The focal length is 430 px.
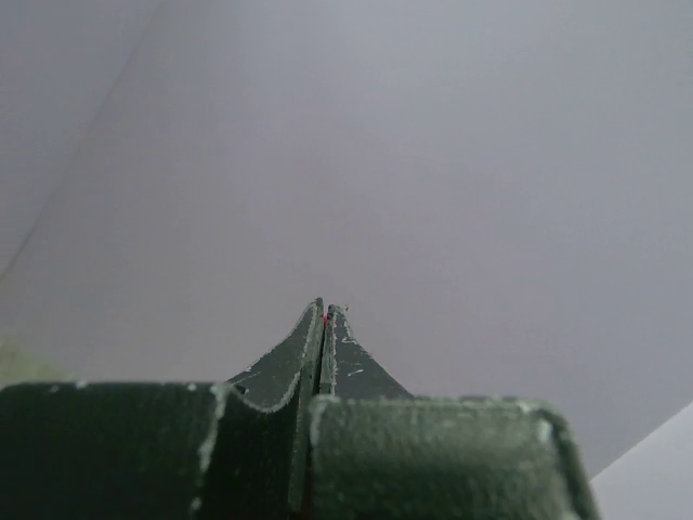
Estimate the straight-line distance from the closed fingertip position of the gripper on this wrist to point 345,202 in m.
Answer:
0.543

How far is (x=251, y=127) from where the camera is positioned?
63.2 centimetres

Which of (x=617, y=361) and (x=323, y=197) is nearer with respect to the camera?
(x=323, y=197)

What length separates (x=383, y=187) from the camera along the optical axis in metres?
0.676

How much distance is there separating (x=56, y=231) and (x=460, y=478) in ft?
2.587

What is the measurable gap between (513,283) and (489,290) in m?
0.044

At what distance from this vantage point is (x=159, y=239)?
0.680 m

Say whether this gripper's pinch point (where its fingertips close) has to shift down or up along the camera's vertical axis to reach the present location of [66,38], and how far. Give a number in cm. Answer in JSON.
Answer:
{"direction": "up", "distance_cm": 25.0}

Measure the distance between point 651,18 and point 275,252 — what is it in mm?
664

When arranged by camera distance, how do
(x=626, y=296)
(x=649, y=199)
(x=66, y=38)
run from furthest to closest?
1. (x=626, y=296)
2. (x=649, y=199)
3. (x=66, y=38)

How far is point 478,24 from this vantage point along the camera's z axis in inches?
23.80

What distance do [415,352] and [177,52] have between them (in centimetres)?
62.2

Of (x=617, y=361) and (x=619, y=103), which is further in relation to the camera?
(x=617, y=361)

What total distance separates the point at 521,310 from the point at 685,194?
1.087 feet

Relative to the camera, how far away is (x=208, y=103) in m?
0.617

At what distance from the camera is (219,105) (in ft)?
2.033

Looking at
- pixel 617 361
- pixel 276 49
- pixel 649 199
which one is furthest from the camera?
pixel 617 361

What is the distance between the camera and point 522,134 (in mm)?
660

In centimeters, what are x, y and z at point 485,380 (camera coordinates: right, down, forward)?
(27.3, 22.9, 81.9)

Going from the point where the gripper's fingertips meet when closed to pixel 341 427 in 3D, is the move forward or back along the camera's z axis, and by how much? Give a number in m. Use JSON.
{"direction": "back", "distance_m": 0.117}

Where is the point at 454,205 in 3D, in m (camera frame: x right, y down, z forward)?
(0.178, -0.094, 0.693)

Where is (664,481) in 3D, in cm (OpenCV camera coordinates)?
(63.3, 43.4, 83.2)

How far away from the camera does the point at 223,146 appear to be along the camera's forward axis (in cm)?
63.9

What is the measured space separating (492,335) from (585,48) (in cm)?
48.8

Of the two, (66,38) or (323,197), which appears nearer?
(66,38)

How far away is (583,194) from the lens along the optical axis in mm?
699

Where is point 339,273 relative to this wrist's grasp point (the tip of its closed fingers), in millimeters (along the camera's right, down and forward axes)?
(-4, 1, 573)
